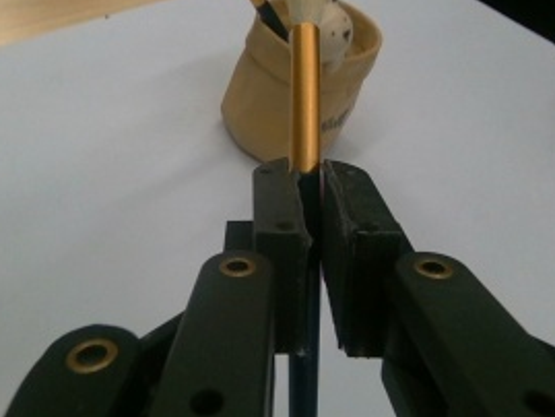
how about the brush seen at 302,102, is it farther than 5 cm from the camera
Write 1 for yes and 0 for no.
1
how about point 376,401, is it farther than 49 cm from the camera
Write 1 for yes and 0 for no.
0
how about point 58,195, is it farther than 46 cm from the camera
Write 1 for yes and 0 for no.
0
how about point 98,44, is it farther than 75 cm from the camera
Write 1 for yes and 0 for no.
0
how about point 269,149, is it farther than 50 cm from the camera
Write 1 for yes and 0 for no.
0
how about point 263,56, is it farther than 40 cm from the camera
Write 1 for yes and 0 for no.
0
